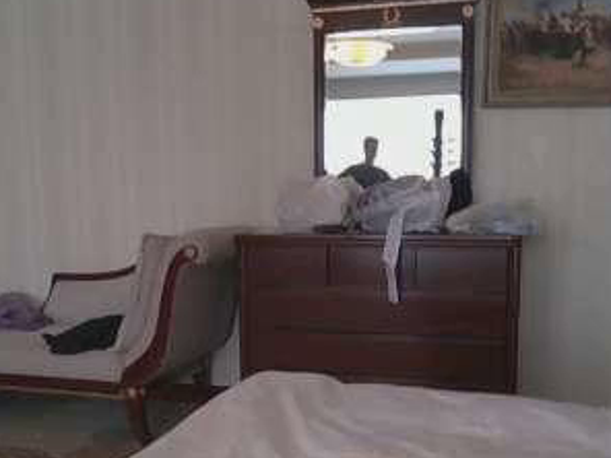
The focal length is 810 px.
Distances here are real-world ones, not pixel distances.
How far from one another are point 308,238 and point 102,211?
135.6 cm

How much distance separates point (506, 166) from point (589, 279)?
0.613 meters

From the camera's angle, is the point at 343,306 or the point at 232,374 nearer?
the point at 343,306

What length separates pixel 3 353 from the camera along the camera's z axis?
3528 mm

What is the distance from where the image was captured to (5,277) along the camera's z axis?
14.384 ft

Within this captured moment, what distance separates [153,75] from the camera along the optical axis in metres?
4.077

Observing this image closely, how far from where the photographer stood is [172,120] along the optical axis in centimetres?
406.0

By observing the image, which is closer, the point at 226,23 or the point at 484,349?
the point at 484,349

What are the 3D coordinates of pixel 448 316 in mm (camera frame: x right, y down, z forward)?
(573, 354, 3217)

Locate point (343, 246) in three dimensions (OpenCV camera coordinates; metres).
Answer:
(0.156, 0.078, 3.319)

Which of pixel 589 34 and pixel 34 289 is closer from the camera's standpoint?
pixel 589 34

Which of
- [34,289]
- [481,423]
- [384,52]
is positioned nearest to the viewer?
[481,423]

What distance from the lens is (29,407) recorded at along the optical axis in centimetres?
396.0

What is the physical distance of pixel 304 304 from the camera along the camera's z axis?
11.089 feet

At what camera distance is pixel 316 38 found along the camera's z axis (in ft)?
12.337

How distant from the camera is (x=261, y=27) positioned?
390.7 cm

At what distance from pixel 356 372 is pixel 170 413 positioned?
100.4 cm

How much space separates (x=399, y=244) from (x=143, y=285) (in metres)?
1.070

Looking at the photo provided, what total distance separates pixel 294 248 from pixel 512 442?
6.602ft

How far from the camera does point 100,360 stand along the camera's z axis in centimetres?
337.2

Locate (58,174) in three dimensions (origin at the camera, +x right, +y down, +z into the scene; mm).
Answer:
(-1280, -276, 4261)

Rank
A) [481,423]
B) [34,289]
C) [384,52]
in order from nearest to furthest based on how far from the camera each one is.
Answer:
[481,423] < [384,52] < [34,289]

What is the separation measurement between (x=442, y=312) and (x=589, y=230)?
81.1 cm
